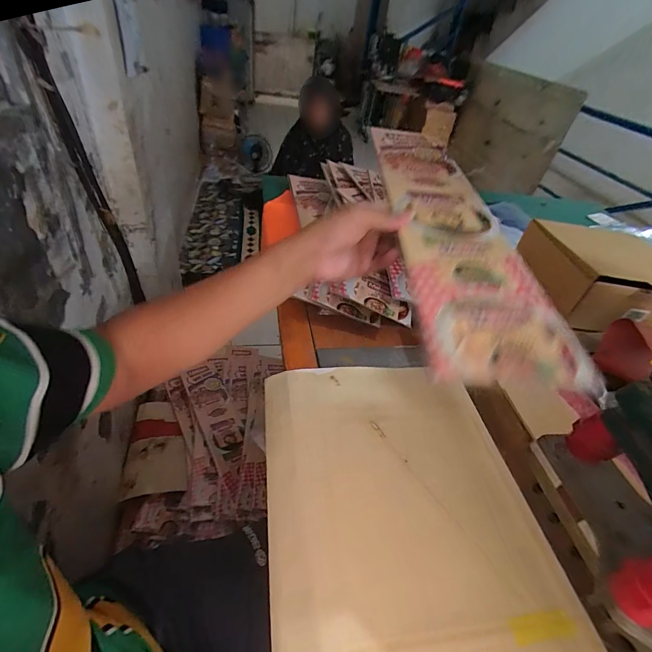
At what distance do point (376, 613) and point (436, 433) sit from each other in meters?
0.21

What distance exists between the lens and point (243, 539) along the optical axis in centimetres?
53.0

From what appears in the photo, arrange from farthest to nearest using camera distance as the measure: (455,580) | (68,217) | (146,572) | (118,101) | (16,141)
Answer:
1. (118,101)
2. (68,217)
3. (16,141)
4. (146,572)
5. (455,580)

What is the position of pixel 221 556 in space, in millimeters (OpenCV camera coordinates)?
(-145, 319, 502)

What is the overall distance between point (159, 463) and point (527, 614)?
1032 millimetres

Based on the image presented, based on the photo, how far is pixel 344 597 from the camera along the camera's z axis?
33.5cm

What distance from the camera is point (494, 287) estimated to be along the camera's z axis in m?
0.34

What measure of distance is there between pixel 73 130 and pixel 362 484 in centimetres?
96.2

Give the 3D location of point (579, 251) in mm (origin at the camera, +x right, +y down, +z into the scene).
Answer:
(608, -178, 866)

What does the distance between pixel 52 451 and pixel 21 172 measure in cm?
51.1

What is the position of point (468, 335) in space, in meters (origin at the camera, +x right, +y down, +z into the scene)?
(0.115, 0.008, 0.290)

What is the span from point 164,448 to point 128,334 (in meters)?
0.85

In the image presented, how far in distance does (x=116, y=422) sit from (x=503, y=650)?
1.09m

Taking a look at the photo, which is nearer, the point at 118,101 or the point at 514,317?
the point at 514,317

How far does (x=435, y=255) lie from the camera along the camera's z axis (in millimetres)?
367

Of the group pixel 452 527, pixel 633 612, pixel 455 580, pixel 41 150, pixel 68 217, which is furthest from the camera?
pixel 68 217

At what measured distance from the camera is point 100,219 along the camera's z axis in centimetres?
92.6

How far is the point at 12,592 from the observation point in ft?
0.71

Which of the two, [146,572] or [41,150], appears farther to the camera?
[41,150]

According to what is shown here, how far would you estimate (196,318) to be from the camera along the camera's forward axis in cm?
41.8

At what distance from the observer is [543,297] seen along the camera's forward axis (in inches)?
13.12

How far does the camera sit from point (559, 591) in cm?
35.8
